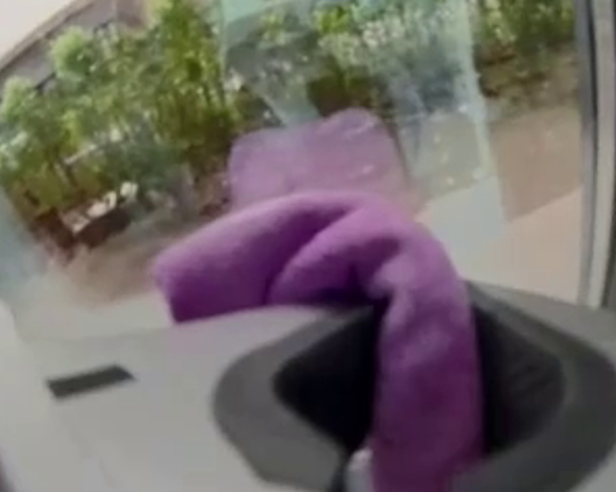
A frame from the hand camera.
farther target (the surface at (347, 233), the surface at (235, 304)) ... the surface at (235, 304)
camera range to the surface at (233, 237) ... 4.6in
est. distance the surface at (237, 223) to the surface at (459, 403) ... 3.6in
foreground pick, the surface at (237, 223) vs the surface at (459, 403) ... the surface at (459, 403)
the surface at (449, 304) observed depth ... 3.4in
camera depth of the surface at (473, 385) ... 3.5in
